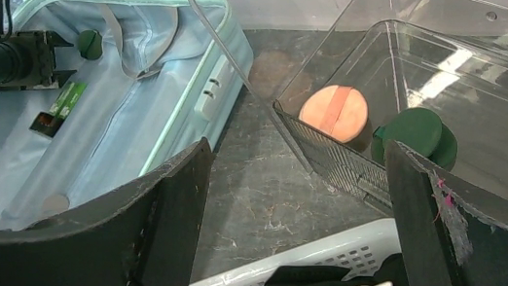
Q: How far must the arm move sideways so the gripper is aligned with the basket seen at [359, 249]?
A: 4.9 cm right, roughly.
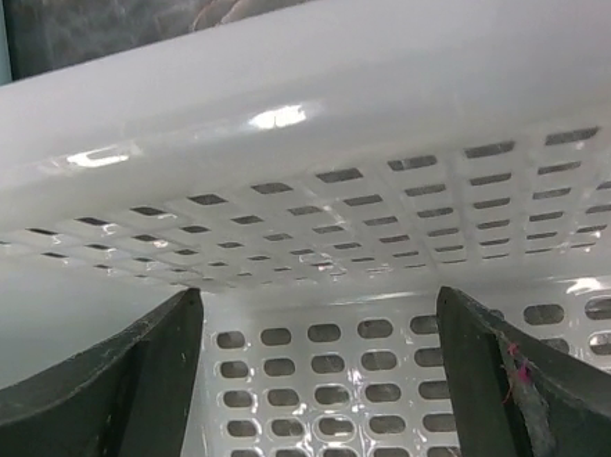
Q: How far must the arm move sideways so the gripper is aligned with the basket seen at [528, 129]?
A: 2.6 cm right, roughly.
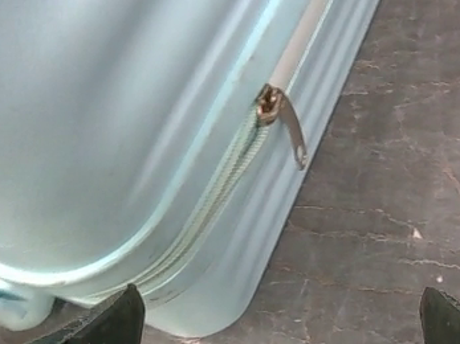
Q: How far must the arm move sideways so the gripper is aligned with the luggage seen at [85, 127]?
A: 4.9 cm left, roughly.
